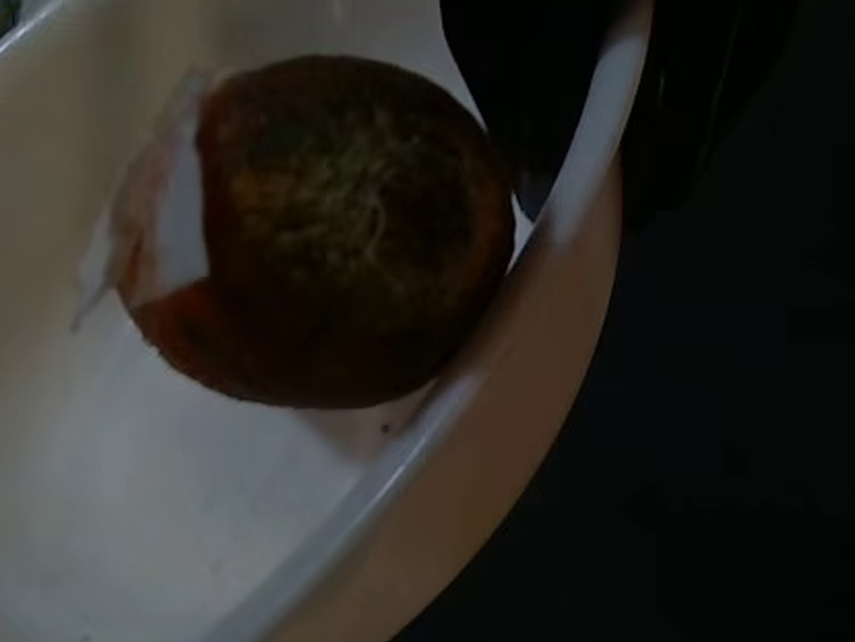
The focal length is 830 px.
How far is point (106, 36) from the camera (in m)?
0.167
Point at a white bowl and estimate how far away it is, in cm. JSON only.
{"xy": [122, 558], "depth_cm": 14.2}
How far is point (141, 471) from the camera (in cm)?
15.0
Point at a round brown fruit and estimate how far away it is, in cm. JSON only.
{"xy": [356, 190], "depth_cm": 7.6}
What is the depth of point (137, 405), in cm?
15.8
